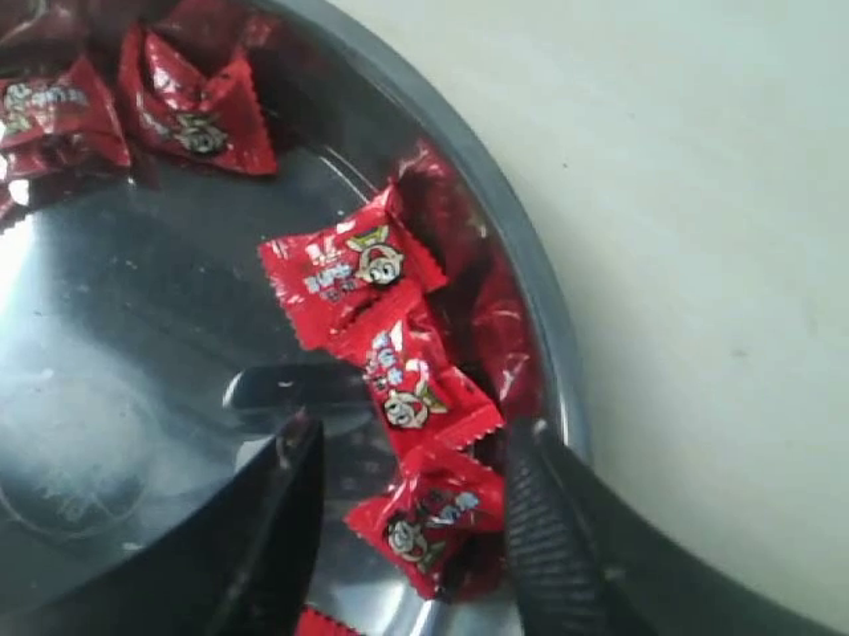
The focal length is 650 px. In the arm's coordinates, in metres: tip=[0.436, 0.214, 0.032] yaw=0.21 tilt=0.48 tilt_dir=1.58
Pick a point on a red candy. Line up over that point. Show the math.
Red candy: at (431, 518)
Spot straight below the gripper: (402, 440)
Error right in the image: about 0.007 m
Error up in the image: about -0.017 m
Image right, in the arm's axes = (cos(yaw), sin(yaw)) = (cos(0.21), sin(0.21)) = (0.978, 0.208)
Image up, in the arm's axes = (-sin(yaw), cos(yaw)) = (-0.208, 0.978)
Move = error right * image right + error up * image up = 0.007 * (0.978, 0.208) + (-0.017) * (-0.208, 0.978) = (0.010, -0.015) m
New position = tip + move = (0.436, 0.214) + (0.010, -0.015) = (0.446, 0.199) m
Distance to move = sqrt(0.010^2 + (-0.015)^2) = 0.018 m
Lined up already (within 0.02 m)? 0.018 < 0.02, so yes
